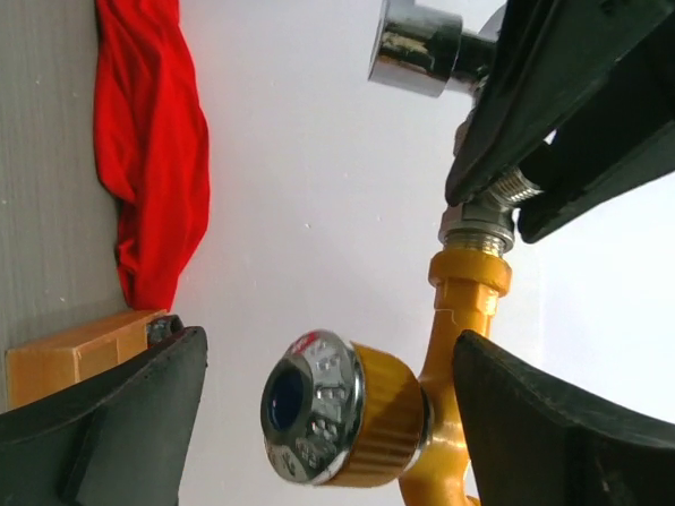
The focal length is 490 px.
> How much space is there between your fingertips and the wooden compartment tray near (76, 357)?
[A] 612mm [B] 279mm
[B]
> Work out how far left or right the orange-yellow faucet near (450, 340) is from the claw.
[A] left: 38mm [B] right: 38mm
[B]
